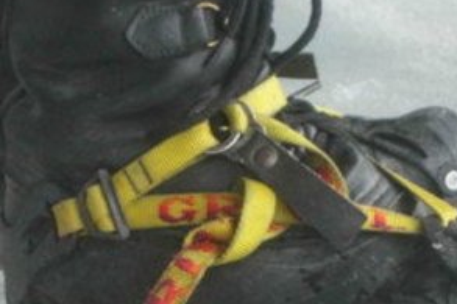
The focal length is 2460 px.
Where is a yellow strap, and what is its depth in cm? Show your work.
Position in the image: (164, 161)
Opposite edges: (58, 229), (279, 89)
Span in the image = sqrt((279 - 58)^2 + (229 - 89)^2) = 262 px
Real span ≈ 13.0 cm
Depth = focal length * real span / span in the image = 2460 * 13.0 / 262 = 122.1 cm
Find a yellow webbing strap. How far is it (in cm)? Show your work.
Position in the image: (214, 214)
Opposite edges: (61, 236), (398, 173)
Span in the image = sqrt((398 - 61)^2 + (236 - 173)^2) = 343 px
Real span ≈ 17.0 cm
Depth = focal length * real span / span in the image = 2460 * 17.0 / 343 = 121.9 cm
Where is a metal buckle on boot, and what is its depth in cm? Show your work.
Position in the image: (111, 208)
Opposite edges: (95, 173), (114, 239)
Span in the image = sqrt((114 - 95)^2 + (239 - 173)^2) = 69 px
Real span ≈ 3.4 cm
Depth = focal length * real span / span in the image = 2460 * 3.4 / 69 = 121.2 cm
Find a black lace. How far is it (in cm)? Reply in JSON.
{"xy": [262, 2], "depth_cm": 123.6}
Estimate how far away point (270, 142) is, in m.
1.223
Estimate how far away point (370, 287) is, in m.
1.215
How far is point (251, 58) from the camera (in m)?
1.235
